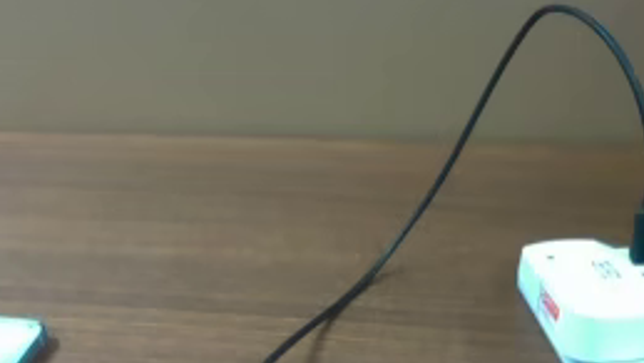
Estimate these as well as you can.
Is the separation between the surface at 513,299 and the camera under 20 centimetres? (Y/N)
N.

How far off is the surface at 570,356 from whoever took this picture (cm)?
36.3 centimetres or so.

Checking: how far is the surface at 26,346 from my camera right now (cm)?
Its depth is about 39.8 centimetres.

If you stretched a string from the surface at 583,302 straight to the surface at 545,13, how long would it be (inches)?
Somewhere around 11.7 inches.

